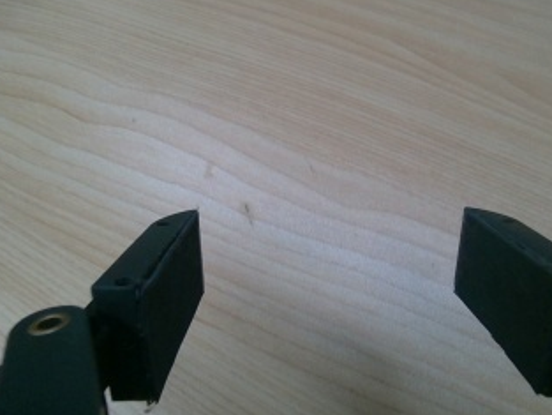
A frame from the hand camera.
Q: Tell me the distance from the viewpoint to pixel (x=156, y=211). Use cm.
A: 16.3 cm
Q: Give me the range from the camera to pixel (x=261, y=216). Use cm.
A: 16.0 cm
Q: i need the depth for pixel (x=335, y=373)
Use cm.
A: 12.8 cm
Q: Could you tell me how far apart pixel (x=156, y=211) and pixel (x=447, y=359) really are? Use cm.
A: 12.5 cm
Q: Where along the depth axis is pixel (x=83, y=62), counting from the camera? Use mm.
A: 213 mm
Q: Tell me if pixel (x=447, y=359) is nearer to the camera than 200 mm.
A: Yes
